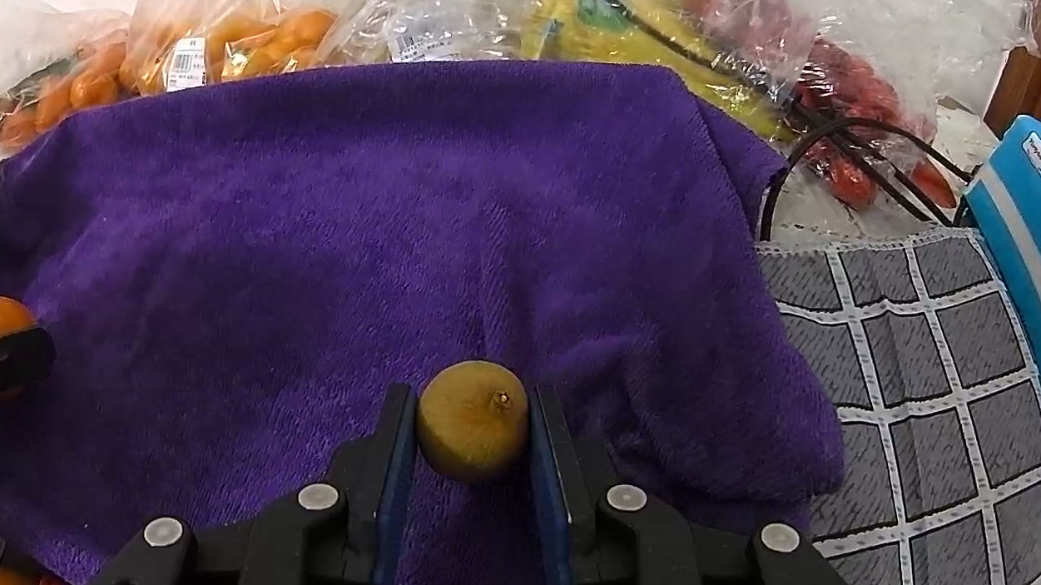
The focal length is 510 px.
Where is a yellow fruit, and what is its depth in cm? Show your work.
Position in the image: (473, 409)
Edges: (472, 361), (472, 482)
Size in pixels = 482 - 361 = 121 px
Actual size ≈ 2.7 cm
Distance = focal length · actual size / size in pixels = 510 · 2.7 / 121 = 11.4 cm
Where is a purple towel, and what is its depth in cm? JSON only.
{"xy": [233, 262], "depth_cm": 18.1}
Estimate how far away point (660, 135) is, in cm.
17.1
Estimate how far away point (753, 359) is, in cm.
10.5
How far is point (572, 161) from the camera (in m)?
0.192
